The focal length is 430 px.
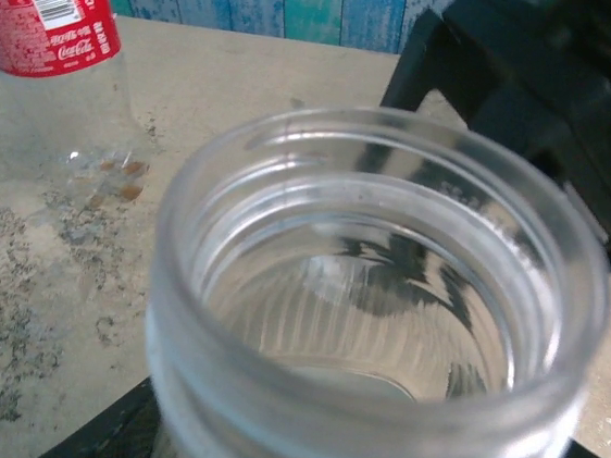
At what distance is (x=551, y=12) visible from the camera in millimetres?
97

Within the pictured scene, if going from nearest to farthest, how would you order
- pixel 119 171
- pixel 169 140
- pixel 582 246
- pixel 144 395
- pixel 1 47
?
1. pixel 144 395
2. pixel 582 246
3. pixel 1 47
4. pixel 119 171
5. pixel 169 140

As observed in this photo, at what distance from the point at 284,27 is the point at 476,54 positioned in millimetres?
540

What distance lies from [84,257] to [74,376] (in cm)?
8.8

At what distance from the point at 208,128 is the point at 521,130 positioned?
347 mm

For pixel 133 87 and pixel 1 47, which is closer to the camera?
pixel 1 47

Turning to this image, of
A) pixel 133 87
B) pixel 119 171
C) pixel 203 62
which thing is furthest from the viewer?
pixel 203 62

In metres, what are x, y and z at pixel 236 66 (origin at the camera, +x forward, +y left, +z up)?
(0.491, 0.079, 0.185)

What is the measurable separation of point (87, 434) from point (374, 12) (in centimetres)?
59.9

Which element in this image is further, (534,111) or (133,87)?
(133,87)

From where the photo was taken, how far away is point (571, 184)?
8.9 centimetres

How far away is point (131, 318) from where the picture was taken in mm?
255

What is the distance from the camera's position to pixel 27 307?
25.9 centimetres

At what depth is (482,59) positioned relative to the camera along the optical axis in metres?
0.126

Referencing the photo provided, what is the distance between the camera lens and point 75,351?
9.41 inches

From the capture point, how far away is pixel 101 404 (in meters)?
0.219

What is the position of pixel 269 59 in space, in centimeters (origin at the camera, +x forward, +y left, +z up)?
(50.7, 4.3, 20.1)

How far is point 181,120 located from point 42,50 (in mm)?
178

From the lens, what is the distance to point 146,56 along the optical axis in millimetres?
504

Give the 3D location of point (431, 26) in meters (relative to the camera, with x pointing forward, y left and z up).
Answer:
(0.130, -0.039, 0.062)

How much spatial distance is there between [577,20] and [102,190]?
0.327m

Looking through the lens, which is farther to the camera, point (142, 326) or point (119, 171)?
point (119, 171)

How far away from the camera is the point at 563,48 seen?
9.0 cm
